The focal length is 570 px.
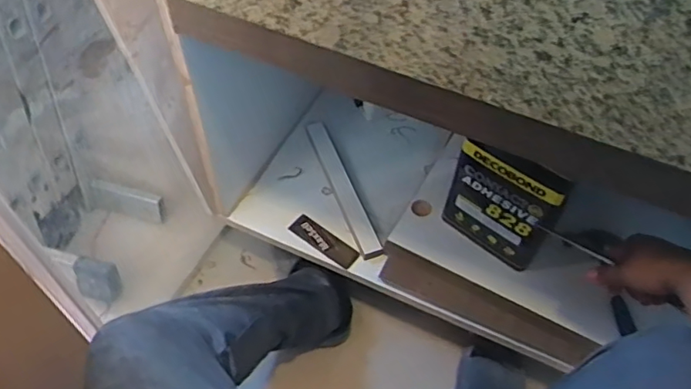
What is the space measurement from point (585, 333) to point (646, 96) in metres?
0.519

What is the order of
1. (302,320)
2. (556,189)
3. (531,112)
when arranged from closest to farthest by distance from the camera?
1. (531,112)
2. (556,189)
3. (302,320)

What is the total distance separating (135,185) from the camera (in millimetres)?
1135

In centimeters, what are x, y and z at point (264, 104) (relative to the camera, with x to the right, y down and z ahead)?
(-14.7, -16.2, 101.9)

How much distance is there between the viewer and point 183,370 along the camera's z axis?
24.84 inches

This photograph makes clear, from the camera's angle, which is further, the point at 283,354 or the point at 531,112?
the point at 283,354

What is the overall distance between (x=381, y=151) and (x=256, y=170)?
24.0 cm

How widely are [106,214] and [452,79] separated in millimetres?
923

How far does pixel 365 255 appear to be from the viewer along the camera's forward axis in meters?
0.951

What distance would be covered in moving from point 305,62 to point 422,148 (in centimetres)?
47.5

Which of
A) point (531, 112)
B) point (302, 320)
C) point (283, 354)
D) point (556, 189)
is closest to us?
point (531, 112)

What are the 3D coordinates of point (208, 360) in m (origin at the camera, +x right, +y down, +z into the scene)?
(-0.164, 0.198, 0.676)

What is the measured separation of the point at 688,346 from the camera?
1.704 feet

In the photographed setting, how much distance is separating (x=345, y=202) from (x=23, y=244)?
51.2 cm

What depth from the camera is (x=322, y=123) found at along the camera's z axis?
3.650 ft

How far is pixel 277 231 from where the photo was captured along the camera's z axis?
980 mm

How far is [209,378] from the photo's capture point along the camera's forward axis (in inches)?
25.32

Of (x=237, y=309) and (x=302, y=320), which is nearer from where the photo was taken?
(x=237, y=309)

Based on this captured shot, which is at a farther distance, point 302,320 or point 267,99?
point 267,99

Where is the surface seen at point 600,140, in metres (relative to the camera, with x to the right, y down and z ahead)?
(0.220, -0.046, 0.488)

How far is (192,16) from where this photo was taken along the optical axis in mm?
657

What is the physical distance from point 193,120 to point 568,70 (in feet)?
1.760

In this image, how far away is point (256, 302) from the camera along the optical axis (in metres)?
0.809
